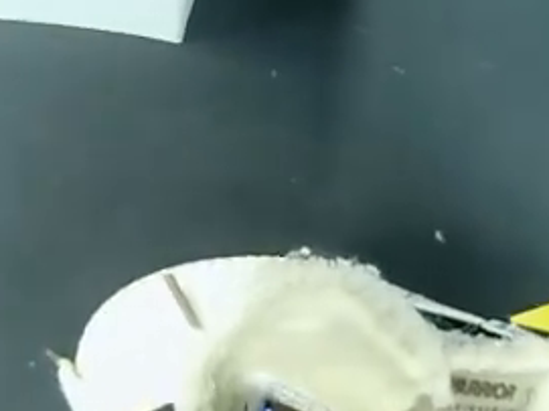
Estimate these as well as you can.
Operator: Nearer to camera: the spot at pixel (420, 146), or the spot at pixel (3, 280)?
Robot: The closer one is the spot at pixel (3, 280).
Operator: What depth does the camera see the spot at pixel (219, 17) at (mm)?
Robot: Approximately 193 mm.
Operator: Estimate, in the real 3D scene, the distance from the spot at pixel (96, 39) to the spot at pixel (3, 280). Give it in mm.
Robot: It comes to 116 mm.
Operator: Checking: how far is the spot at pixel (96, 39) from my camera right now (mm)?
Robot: About 175 mm from the camera.
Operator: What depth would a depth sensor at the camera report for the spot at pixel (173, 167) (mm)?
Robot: I'd estimate 178 mm.
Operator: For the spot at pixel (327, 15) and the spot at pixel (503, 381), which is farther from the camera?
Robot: Looks like the spot at pixel (327, 15).
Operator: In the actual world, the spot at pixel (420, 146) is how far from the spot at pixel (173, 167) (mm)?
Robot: It's about 125 mm.
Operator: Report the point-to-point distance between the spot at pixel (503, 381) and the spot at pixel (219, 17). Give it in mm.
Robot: About 223 mm apart.
